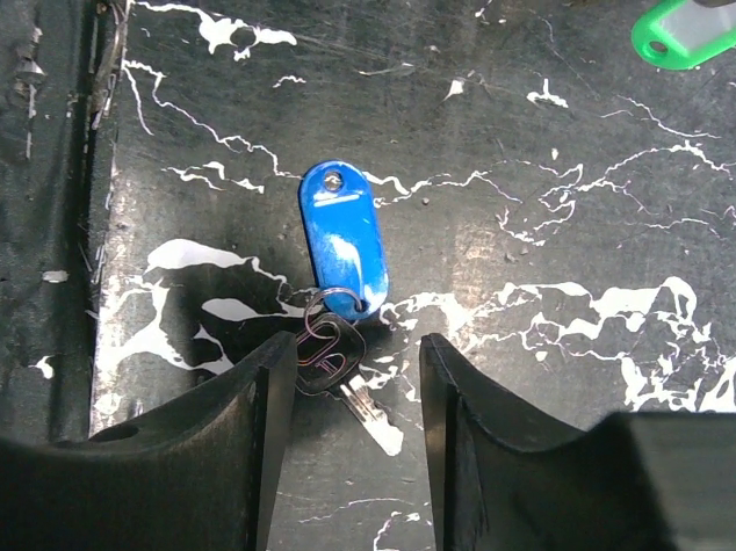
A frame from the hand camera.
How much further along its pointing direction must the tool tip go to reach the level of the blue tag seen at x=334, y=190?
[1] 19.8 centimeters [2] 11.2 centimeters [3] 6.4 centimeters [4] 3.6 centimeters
4
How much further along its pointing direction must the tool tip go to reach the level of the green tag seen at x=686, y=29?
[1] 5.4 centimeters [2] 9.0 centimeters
1
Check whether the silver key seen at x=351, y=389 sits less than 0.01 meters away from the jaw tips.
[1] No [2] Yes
1
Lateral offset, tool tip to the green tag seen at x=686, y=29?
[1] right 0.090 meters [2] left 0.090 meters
1
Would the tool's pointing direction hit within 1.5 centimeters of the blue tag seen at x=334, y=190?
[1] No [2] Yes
1
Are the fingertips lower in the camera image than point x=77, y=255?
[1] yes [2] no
1
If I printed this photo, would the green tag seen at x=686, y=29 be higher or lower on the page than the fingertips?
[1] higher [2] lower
1
